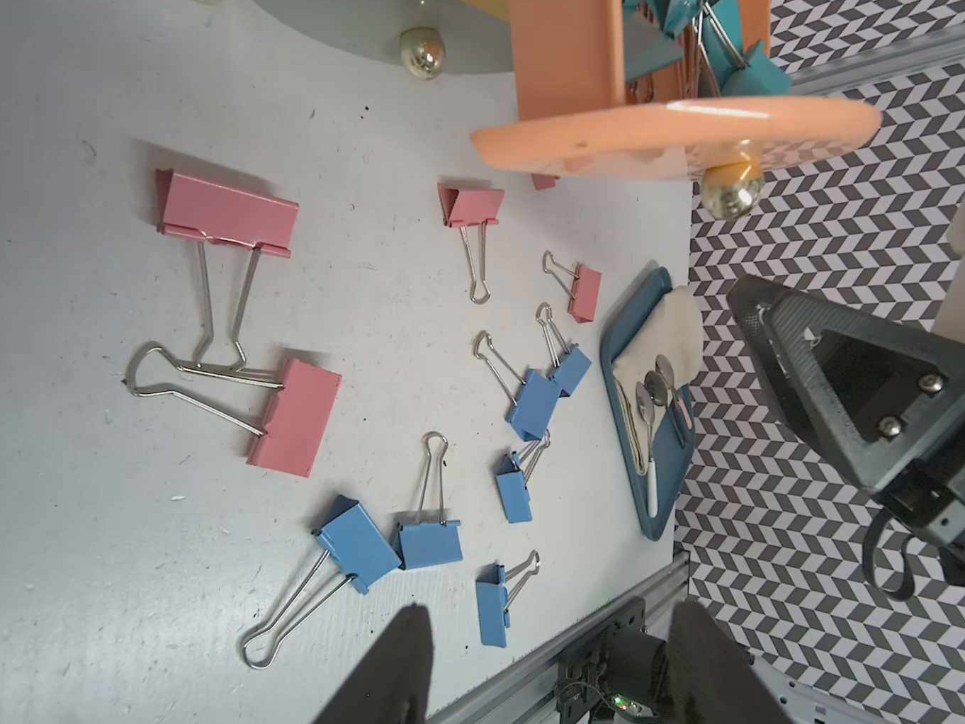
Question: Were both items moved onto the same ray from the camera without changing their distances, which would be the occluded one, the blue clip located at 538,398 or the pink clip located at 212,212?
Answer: the blue clip

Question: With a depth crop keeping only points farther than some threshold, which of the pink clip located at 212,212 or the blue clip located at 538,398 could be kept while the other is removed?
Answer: the blue clip

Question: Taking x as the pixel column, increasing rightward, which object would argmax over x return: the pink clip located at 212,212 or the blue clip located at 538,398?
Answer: the blue clip

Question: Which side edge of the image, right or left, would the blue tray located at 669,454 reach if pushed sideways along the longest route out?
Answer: left

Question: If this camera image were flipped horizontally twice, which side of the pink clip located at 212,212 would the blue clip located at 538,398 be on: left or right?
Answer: right

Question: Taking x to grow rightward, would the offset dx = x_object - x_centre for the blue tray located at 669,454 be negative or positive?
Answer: positive

